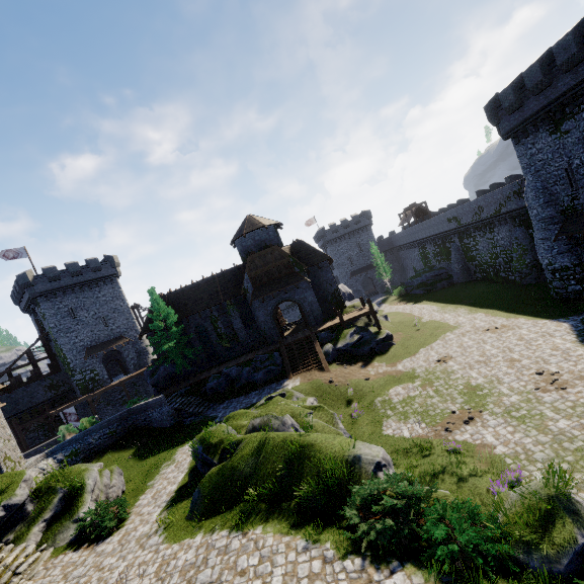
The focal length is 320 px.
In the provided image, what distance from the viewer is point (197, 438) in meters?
15.8

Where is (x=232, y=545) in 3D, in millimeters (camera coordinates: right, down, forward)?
(-1699, 7280, 9324)

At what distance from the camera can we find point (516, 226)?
33340 mm

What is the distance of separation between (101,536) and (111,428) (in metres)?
14.2

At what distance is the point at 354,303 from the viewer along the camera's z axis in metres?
35.3

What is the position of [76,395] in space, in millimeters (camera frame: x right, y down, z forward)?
(-28790, 13860, 44414)

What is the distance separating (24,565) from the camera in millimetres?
12043

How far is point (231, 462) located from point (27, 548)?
8735 mm

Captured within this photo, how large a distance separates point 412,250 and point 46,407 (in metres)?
61.1

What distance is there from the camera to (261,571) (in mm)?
8086

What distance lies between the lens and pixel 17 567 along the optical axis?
12060 mm

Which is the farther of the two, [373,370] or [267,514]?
[373,370]

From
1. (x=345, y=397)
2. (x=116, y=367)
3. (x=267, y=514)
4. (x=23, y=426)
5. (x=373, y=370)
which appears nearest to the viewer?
(x=267, y=514)

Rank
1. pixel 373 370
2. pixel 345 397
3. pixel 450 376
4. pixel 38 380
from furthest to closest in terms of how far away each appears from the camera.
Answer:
pixel 38 380
pixel 373 370
pixel 345 397
pixel 450 376

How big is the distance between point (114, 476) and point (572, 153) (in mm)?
34671

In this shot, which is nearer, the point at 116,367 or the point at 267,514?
the point at 267,514

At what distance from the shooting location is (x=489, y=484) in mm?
10829

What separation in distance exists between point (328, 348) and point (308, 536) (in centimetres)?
1905

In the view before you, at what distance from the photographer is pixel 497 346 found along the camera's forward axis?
21227 mm

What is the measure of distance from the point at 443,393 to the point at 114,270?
154 feet

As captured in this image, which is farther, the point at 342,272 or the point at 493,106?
the point at 342,272

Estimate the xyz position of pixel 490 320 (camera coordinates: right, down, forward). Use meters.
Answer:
(16.57, 2.37, 26.36)

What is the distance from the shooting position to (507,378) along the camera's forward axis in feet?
56.3
